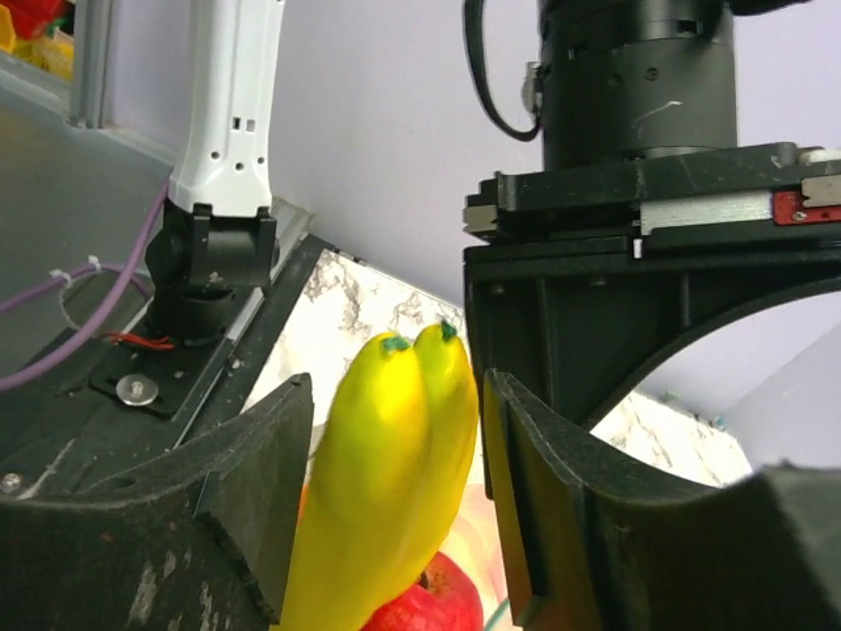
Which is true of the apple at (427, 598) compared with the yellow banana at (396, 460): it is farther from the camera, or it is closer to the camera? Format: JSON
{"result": "farther"}

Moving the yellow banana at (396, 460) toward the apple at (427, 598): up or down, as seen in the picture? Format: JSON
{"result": "down"}

